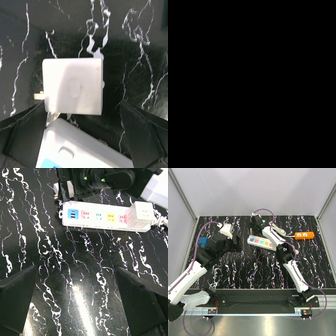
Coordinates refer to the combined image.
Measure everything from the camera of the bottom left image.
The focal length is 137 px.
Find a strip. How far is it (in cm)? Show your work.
Pixel: (105, 220)
Endpoints: (107, 229), (108, 205)
Span in the image = √((108 − 107)² + (229 − 205)²) = 24 px
Physical span ≈ 8.2 cm
Depth = focal length × physical span / span in the image = 137 × 8.2 / 24 = 46.8 cm
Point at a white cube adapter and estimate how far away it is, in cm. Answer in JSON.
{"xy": [142, 215], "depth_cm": 39.8}
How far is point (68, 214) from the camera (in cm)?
42.1
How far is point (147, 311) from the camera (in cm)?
8.6
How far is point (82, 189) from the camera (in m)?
0.364
